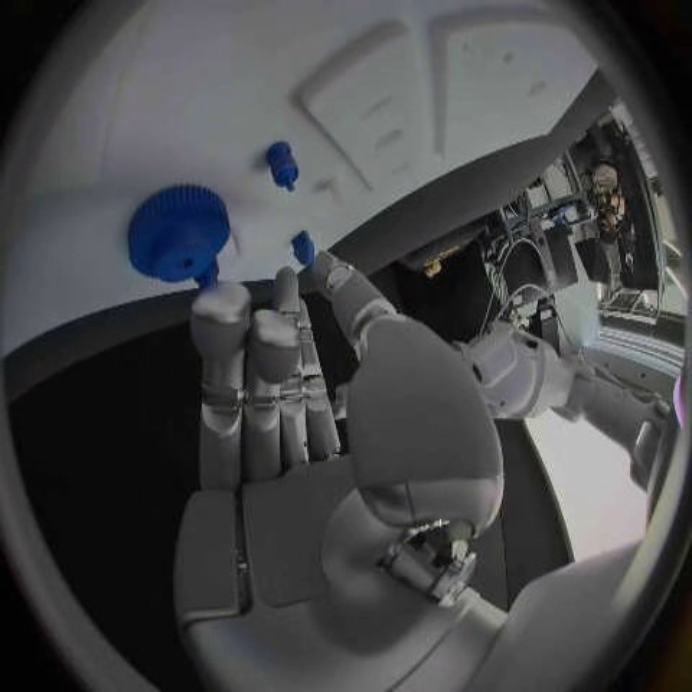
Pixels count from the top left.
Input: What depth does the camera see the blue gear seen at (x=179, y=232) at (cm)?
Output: 7.0 cm
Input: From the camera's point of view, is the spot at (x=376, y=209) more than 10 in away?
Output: no
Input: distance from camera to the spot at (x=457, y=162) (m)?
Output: 0.139 m
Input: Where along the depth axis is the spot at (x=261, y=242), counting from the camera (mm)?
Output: 155 mm
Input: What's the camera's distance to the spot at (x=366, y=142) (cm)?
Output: 8.8 cm
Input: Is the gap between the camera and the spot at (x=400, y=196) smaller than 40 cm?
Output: yes
